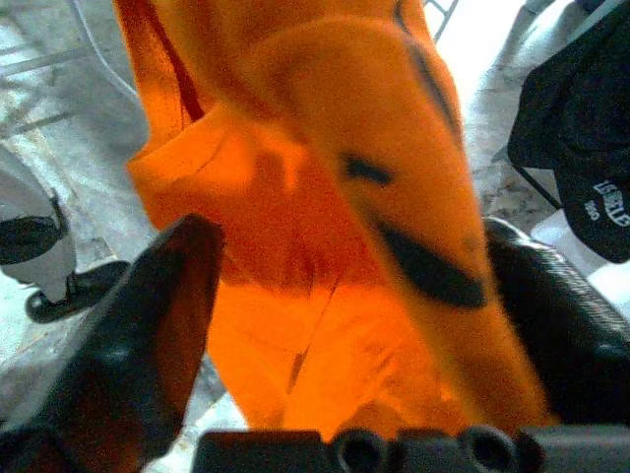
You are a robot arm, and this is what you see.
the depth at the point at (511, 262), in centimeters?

6.9

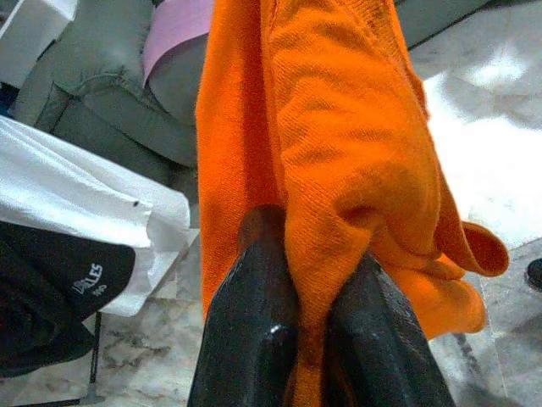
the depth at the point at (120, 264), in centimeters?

83.6

